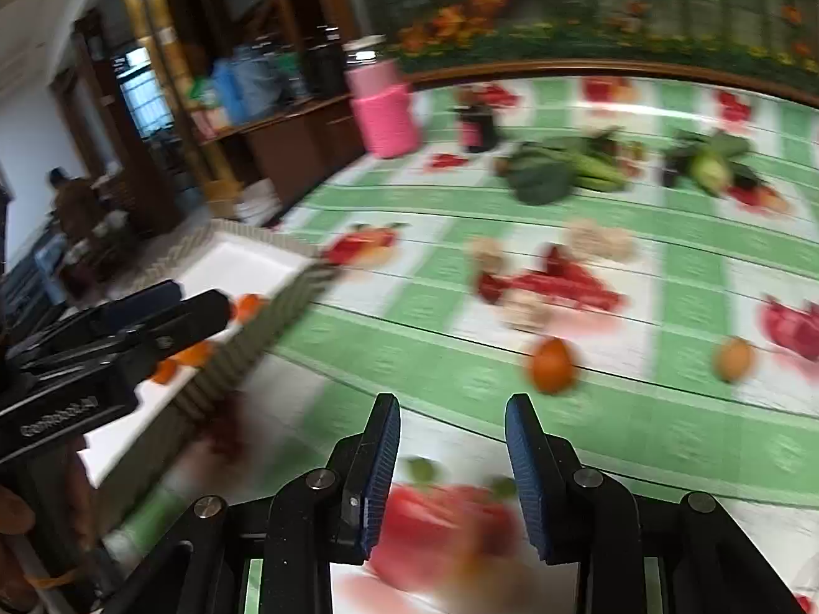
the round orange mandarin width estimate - 0.03 m
